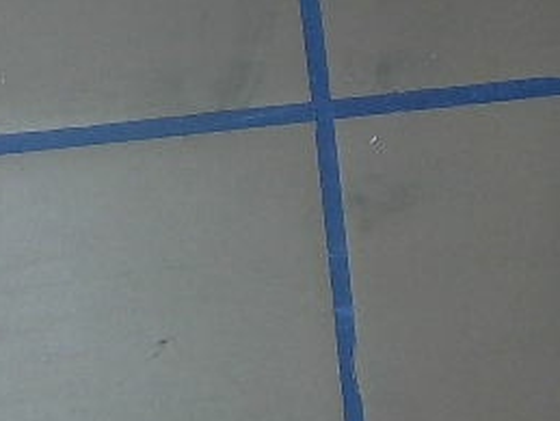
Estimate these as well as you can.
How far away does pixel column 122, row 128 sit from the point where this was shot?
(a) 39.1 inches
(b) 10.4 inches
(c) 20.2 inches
c
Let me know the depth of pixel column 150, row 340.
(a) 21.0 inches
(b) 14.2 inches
a
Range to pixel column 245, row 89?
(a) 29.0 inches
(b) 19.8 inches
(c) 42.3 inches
b
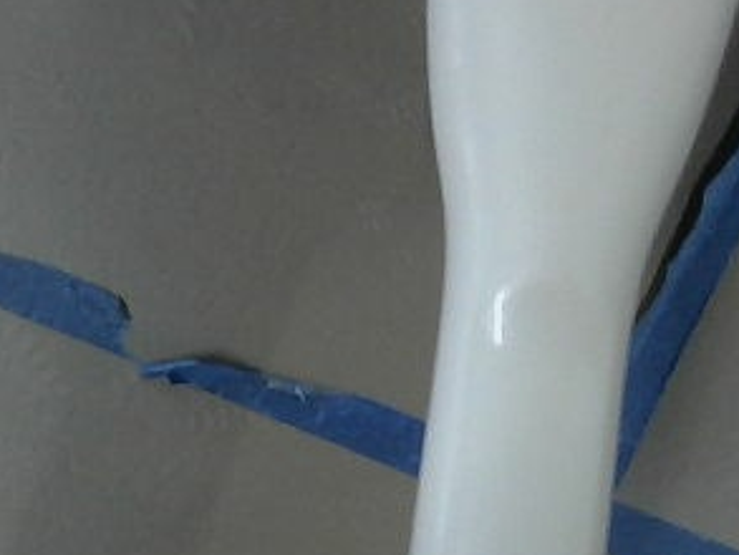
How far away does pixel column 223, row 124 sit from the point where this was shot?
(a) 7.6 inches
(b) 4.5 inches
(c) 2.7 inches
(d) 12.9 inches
a
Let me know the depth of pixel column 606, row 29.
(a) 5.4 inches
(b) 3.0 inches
a
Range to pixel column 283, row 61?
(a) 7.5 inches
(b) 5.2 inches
a
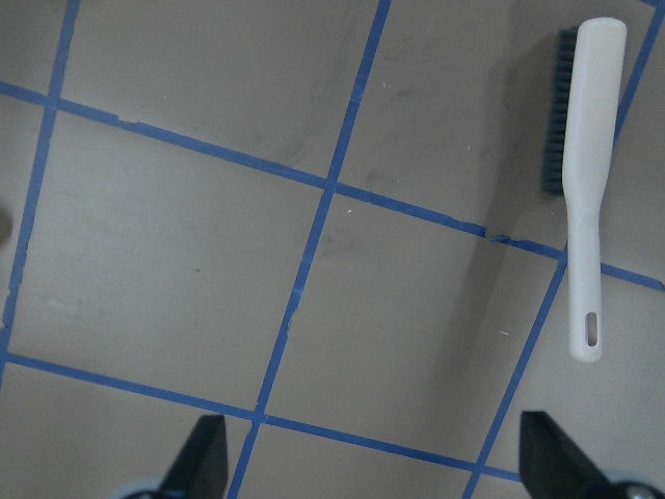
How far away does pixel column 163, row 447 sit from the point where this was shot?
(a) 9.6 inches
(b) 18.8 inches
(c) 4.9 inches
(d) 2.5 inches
b
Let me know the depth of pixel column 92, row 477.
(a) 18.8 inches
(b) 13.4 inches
a
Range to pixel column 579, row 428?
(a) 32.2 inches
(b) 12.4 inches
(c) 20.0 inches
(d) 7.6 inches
c
